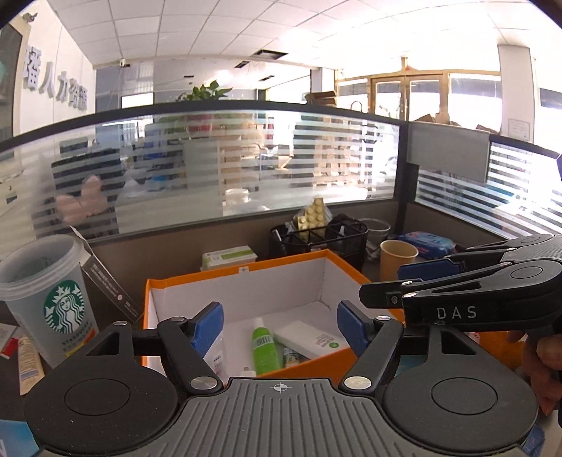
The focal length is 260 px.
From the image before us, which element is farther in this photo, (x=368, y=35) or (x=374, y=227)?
(x=368, y=35)

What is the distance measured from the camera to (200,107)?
0.392m

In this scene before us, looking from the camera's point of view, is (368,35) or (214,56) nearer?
(368,35)

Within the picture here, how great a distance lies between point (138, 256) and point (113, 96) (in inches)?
191.88

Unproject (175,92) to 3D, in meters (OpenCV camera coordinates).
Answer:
(-2.097, -2.930, 4.222)

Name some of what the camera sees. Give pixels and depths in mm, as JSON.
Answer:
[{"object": "flat white box", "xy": [309, 339], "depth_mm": 340}, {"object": "green tube", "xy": [263, 346], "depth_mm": 341}]

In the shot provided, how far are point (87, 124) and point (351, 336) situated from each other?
0.468 m

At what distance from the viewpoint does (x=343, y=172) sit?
1.896ft

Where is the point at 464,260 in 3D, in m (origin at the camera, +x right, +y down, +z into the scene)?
(0.140, 0.014, 0.165)

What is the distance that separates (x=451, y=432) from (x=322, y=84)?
597.4 cm

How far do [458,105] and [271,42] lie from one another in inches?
123.36

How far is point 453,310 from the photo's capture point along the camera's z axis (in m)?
0.089

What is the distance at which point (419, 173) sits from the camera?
24.87 inches

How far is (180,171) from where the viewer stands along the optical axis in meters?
0.421

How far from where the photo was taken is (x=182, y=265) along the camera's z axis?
0.475 meters

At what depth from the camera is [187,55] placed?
3607 millimetres

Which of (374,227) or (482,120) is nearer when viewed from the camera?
(374,227)

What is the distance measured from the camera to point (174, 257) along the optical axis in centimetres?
46.2
